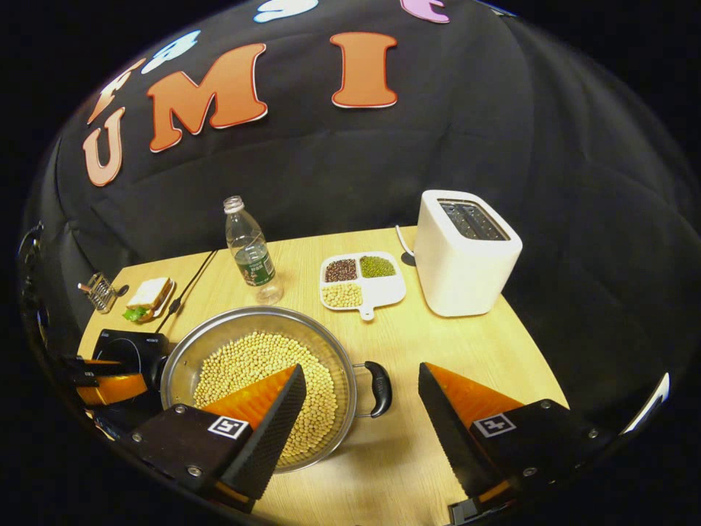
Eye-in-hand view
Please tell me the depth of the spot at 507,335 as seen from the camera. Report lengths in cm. 29.8
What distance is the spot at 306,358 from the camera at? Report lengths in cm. 29.2
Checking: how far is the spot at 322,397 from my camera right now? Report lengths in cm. 24.2
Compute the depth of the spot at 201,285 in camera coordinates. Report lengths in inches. 18.5
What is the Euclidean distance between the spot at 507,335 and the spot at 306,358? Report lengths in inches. 12.4
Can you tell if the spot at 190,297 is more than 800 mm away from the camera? nope
